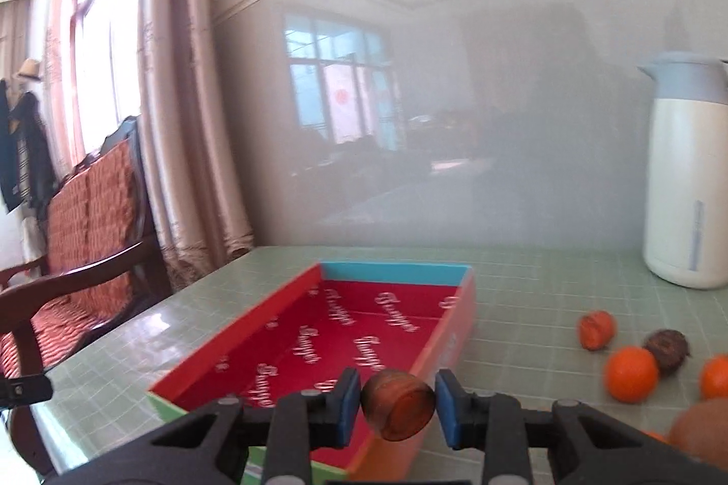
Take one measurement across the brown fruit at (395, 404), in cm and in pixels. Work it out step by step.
Real size ≈ 2.3 cm
Endpoints: (375, 431), (417, 376)
Size in pixels = √((417 − 375)² + (431 − 376)²) = 69 px
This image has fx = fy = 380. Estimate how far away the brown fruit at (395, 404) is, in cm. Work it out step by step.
Distance = focal length × real size / size in pixels = 380 × 2.3 / 69 = 12.7 cm
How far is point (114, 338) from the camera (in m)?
0.408
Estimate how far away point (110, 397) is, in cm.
28.9
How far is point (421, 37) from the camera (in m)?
0.468
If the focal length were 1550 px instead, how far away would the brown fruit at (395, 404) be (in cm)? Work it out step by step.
Distance = focal length × real size / size in pixels = 1550 × 2.3 / 69 = 51.7 cm
